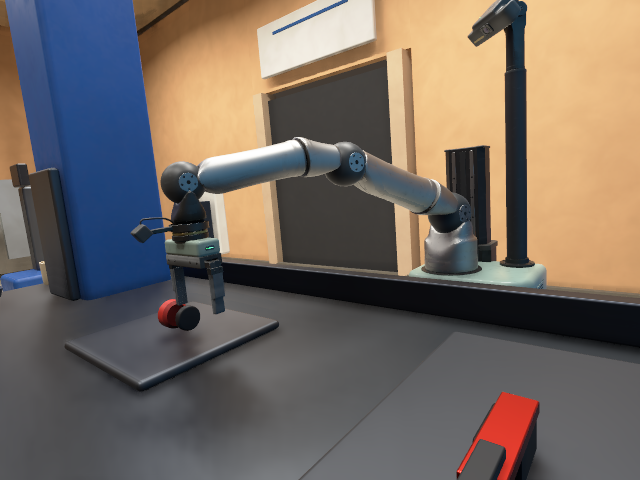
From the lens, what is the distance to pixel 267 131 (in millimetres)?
5501

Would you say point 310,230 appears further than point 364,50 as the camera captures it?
Yes

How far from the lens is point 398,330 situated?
73.2 cm

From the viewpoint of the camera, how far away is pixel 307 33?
4645 millimetres

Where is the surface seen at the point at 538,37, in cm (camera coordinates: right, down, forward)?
(189.8, -175.9, 331.5)

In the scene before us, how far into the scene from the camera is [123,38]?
1206mm

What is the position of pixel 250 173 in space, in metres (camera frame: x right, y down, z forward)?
(-0.131, -0.126, 0.722)

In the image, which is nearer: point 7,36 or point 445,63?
point 445,63

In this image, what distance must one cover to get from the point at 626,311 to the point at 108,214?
1292 mm

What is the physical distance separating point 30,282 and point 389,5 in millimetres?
4964

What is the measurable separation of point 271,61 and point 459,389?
5325 mm

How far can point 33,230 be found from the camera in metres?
4.490

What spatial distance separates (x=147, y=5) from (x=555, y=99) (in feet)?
20.906

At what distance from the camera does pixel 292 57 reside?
190.84 inches

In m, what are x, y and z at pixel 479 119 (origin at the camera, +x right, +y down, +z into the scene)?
(1.554, -1.174, 3.719)

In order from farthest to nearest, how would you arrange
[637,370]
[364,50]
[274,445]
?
[364,50], [637,370], [274,445]

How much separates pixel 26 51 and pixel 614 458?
5.188ft

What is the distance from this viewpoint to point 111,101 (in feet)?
3.883

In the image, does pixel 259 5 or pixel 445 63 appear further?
pixel 259 5

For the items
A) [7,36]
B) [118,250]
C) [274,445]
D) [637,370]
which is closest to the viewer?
[274,445]

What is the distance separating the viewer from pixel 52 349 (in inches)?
30.66

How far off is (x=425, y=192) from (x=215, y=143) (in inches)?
233.02

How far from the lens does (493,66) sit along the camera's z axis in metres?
3.569
